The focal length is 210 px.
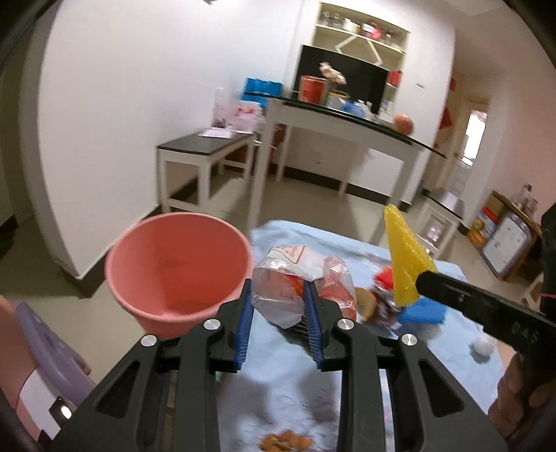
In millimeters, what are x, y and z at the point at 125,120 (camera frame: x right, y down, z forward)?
(-629, -443, 622)

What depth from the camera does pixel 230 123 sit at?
1543mm

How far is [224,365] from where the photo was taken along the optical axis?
0.212 feet

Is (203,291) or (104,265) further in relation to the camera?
(104,265)

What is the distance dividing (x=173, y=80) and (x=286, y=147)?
116.3 cm

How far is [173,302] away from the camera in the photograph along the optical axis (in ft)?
1.387

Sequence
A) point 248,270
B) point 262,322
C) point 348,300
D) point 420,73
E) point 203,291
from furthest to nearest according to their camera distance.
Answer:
point 420,73
point 203,291
point 248,270
point 262,322
point 348,300

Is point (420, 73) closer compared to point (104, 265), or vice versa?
point (104, 265)

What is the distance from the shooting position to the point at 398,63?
4.415ft

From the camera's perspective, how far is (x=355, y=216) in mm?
1698

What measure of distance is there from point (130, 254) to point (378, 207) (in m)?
2.093

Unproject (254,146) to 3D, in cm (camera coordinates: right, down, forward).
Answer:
(-21.5, -71.8, 175.1)

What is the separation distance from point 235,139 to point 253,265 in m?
1.111

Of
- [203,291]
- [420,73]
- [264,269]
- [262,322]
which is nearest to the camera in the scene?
[264,269]

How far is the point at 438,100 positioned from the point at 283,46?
1.563 meters

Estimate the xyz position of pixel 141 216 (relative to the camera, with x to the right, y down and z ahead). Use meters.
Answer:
(-0.713, -0.068, 0.948)

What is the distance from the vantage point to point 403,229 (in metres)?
0.150

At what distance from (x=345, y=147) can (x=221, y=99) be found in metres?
1.183

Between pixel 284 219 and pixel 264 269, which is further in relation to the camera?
pixel 284 219

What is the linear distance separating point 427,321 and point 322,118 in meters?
0.726

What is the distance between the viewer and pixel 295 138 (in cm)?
186.7

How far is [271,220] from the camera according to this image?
1389mm

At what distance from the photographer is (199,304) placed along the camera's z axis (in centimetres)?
44.0
